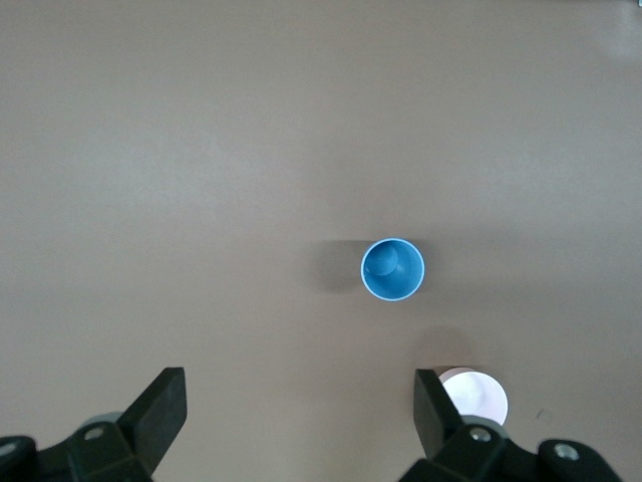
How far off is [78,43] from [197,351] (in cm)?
50.4

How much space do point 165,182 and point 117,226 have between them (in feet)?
0.339

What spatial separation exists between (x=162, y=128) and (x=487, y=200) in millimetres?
516

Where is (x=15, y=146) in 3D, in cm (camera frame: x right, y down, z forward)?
(-47.4, -15.2, 59.2)

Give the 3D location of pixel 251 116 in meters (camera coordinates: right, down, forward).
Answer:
(-0.111, -0.195, 0.591)

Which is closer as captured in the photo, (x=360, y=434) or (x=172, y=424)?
(x=172, y=424)

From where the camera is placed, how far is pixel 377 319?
24.82 inches

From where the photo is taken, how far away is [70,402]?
2.101 ft

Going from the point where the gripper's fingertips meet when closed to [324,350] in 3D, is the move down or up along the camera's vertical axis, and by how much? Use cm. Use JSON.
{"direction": "down", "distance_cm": 11.0}

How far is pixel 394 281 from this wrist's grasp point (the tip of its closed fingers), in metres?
0.437

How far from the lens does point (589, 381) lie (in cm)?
64.5

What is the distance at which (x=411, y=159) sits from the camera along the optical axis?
0.601 m

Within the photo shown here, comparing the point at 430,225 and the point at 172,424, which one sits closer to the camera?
the point at 172,424

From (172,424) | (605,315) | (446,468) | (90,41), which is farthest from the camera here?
(605,315)

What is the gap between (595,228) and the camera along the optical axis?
0.615 m

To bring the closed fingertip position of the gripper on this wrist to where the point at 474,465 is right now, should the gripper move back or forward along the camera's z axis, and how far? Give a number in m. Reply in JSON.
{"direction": "back", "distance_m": 0.073}

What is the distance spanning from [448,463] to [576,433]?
29.27 inches

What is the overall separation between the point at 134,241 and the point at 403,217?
1.396ft

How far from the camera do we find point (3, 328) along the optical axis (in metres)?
0.625

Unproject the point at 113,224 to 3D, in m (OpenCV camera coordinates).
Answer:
(-0.330, -0.033, 0.607)

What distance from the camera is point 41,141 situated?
0.591 m

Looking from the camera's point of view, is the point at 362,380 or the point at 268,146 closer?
the point at 268,146

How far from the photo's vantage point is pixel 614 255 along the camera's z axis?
62.1cm

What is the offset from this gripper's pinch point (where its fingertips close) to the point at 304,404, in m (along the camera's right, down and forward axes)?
(-0.022, 0.202, 0.481)

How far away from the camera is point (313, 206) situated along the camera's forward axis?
608 mm

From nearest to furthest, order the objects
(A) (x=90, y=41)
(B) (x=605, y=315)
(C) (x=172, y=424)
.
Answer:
(C) (x=172, y=424) < (A) (x=90, y=41) < (B) (x=605, y=315)

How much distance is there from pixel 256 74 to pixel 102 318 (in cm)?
45.7
